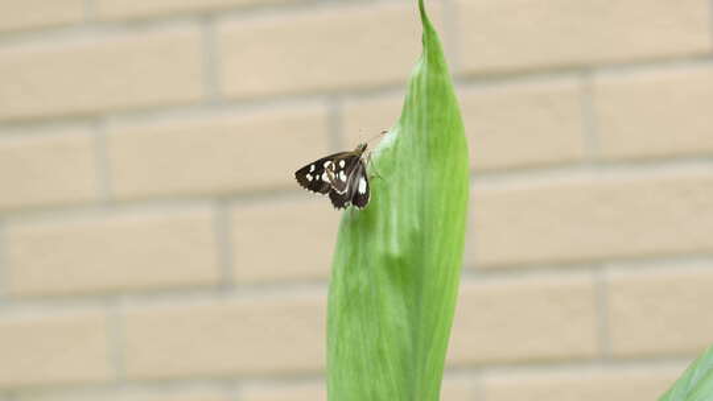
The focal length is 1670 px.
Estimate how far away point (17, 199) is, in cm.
134.2
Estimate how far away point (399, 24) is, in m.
1.256
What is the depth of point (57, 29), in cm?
132.8
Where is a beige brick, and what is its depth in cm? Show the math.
Pixel: (497, 122)
Opposite edges: (346, 119), (581, 124)
Span in pixels = sqrt((581 - 346)^2 + (124 - 119)^2) = 235 px
Actual span: about 17.5 cm
Depth = focal length * actual span / span in pixels = 1670 * 17.5 / 235 = 124.4 cm
